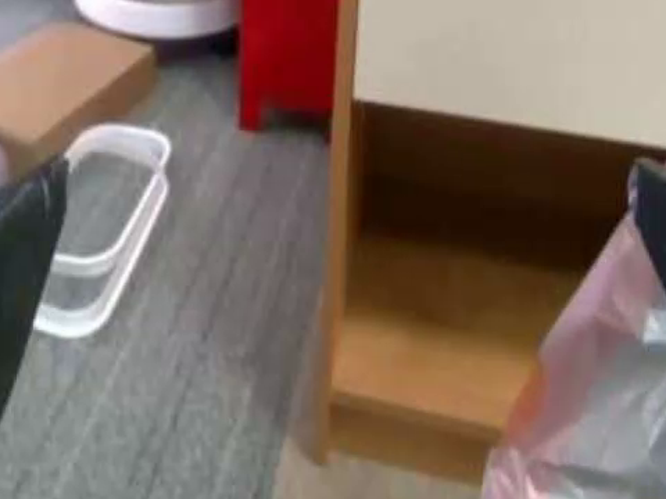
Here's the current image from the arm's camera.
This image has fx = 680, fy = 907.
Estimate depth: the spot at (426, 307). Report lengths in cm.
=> About 67.5 centimeters
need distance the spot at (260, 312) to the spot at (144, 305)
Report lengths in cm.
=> About 12.8 centimeters
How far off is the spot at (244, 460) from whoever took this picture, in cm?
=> About 62.9 centimeters
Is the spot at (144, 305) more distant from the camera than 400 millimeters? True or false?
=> True
